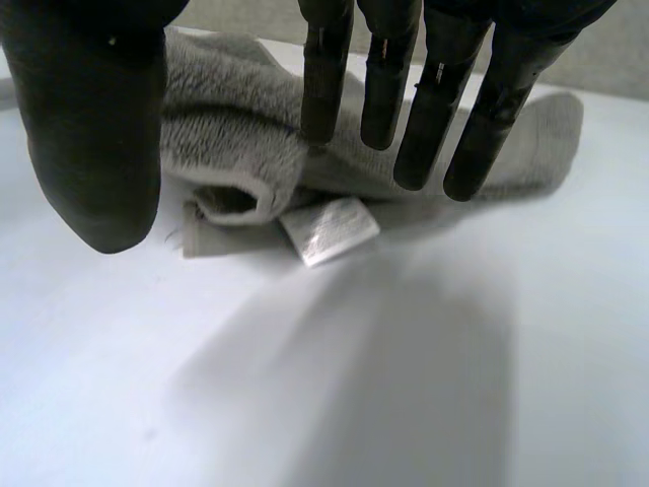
- camera-to-surface at (418, 275) distance: 8 inches.
- camera-to-surface at (495, 343) distance: 7 inches.
- camera-to-surface at (567, 353) distance: 7 inches.
- camera-to-surface at (91, 279) distance: 8 inches.
